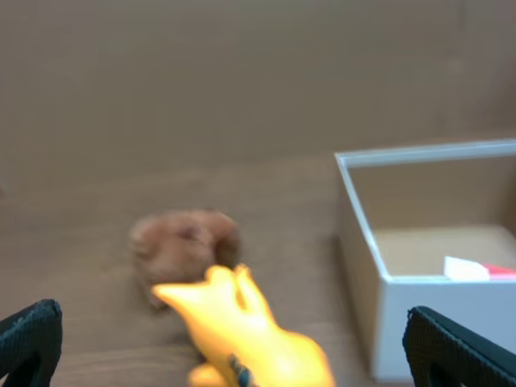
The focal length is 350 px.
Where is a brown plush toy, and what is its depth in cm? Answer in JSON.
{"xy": [184, 241], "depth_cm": 33.8}
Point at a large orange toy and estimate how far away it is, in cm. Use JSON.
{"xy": [260, 355], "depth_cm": 21.9}
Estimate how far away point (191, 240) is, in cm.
34.1
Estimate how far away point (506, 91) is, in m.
0.59
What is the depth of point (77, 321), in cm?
35.0
